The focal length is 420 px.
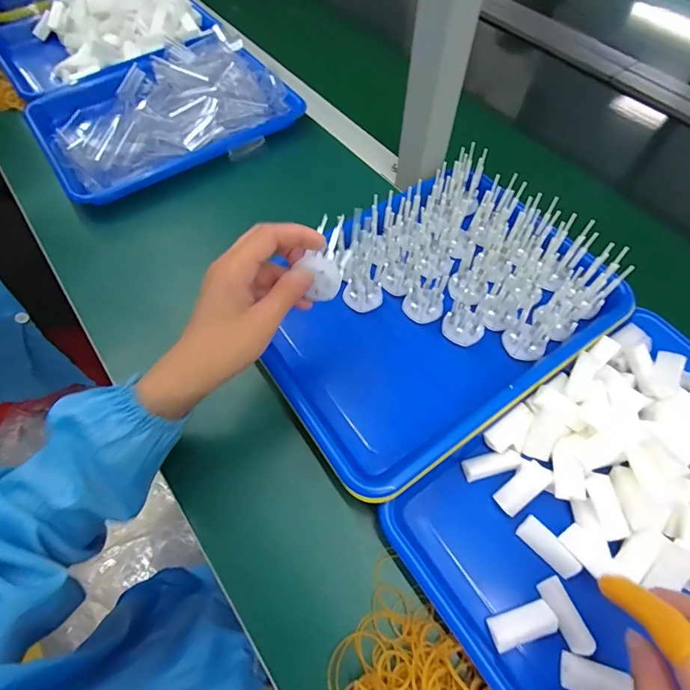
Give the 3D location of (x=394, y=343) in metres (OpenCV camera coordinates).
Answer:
(0.049, -0.001, 0.417)

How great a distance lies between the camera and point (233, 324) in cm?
27.4

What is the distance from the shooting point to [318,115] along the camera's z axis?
592 mm

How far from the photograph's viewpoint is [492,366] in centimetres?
39.7

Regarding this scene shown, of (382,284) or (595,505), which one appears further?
(382,284)

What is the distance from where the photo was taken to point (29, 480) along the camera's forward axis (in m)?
0.28

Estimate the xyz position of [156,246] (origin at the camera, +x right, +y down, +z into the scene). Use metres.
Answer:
(-0.246, -0.129, 0.545)

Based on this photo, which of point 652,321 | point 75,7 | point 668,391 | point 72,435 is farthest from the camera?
point 75,7

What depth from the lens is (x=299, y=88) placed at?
0.60m

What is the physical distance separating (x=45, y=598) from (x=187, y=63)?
644mm

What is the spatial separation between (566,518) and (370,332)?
22.9 centimetres

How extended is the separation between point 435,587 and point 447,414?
0.465 feet

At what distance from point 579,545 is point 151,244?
1.836 ft

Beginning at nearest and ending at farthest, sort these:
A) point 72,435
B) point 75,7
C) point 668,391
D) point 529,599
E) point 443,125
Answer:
point 72,435 < point 529,599 < point 668,391 < point 443,125 < point 75,7

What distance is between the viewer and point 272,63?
24.96 inches

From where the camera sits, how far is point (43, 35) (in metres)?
0.69

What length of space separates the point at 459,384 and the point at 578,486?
0.13m

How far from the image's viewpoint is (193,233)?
0.57 meters

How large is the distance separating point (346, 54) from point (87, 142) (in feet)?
1.76

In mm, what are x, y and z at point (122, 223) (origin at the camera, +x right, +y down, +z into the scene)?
(-280, -153, 524)

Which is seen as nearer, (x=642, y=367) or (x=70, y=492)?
(x=70, y=492)

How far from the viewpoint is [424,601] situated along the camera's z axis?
12.26 inches

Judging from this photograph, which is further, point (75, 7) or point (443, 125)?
point (75, 7)
